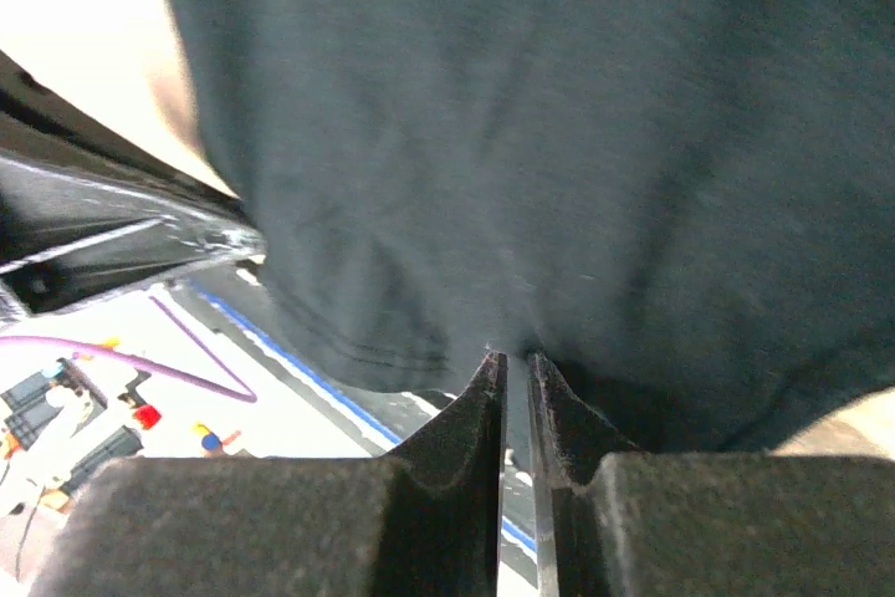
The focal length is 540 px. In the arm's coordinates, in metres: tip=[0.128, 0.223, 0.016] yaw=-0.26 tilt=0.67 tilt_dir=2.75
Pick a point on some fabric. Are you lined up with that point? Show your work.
Fabric: pixel (686, 193)
Going straight down, the gripper lands at: (522, 358)
Error right in the picture ≈ 0.033 m
Error up in the picture ≈ 0.067 m
Picture right, in the arm's axes = (cos(yaw), sin(yaw)) = (cos(-0.26), sin(-0.26)) = (0.966, -0.257)
Picture up, in the arm's axes = (-sin(yaw), cos(yaw)) = (0.257, 0.966)
Move = error right · picture right + error up · picture up = 0.033 · (0.966, -0.257) + 0.067 · (0.257, 0.966) = (0.049, 0.056) m
Target = tip + move = (0.128, 0.223) + (0.049, 0.056) = (0.177, 0.279) m
Length of the move = √(0.049² + 0.056²) = 0.074 m
Lined up (within 0.02 m)? 0.074 ≥ 0.02, so no
